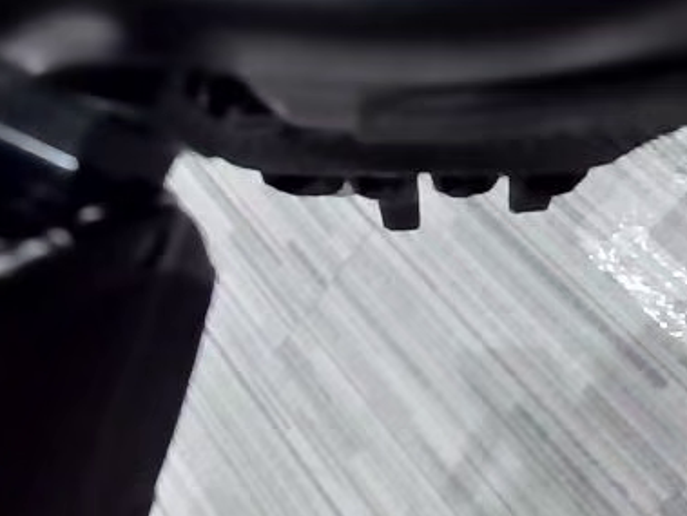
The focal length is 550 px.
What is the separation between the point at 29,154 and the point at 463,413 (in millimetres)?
652

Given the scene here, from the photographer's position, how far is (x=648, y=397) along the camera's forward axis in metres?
0.548

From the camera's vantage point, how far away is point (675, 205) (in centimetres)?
54.6

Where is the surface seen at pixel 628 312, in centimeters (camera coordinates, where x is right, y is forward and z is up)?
(30.2, 56.0, -5.9)

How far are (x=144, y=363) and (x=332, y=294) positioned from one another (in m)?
0.708

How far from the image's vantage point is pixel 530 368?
23.86 inches

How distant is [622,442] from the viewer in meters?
0.556

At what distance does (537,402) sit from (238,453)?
49.3cm

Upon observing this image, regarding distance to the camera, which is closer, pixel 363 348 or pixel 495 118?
pixel 495 118

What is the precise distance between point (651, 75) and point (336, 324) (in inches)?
28.08

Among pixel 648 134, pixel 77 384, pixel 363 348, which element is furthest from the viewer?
pixel 363 348

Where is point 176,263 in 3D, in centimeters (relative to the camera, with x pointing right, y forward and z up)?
(-1.7, 5.7, -0.1)

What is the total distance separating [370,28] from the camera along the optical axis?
50mm

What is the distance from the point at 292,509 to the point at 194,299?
2.730 feet

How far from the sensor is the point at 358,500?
73.1 cm

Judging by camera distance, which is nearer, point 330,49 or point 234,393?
point 330,49

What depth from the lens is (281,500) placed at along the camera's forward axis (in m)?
0.814

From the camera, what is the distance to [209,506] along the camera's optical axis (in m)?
0.907

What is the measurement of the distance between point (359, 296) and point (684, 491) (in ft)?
1.414

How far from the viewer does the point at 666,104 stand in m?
0.059

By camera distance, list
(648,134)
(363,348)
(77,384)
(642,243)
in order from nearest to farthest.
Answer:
(77,384) → (648,134) → (642,243) → (363,348)

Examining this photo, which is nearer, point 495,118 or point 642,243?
point 495,118

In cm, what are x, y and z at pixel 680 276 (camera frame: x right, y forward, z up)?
(34.6, 54.1, -1.9)
